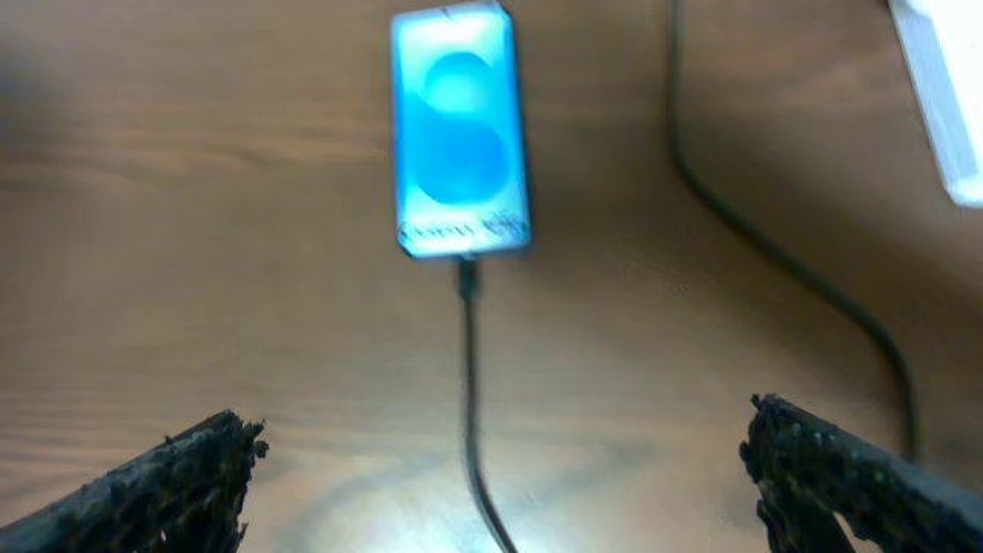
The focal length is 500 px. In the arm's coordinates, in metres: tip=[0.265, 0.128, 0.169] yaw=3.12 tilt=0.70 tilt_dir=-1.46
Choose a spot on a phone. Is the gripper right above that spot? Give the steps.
Phone: at (458, 145)
Going straight down, the gripper lands at: (524, 426)
Error right in the picture ≈ -0.035 m
Error up in the picture ≈ 0.157 m
Picture right, in the arm's axes = (cos(yaw), sin(yaw)) = (cos(3.12), sin(3.12)) = (-1.000, 0.022)
Picture up, in the arm's axes = (-sin(yaw), cos(yaw)) = (-0.022, -1.000)
Move = error right × picture right + error up × picture up = -0.035 × (-1.000, 0.022) + 0.157 × (-0.022, -1.000) = (0.032, -0.158) m
Goal = tip + move = (0.265, 0.128) + (0.032, -0.158) = (0.297, -0.030) m
Length of the move = √(0.032² + (-0.158)²) = 0.161 m
Lined up (within 0.02 m)? 0.161 ≥ 0.02, so no
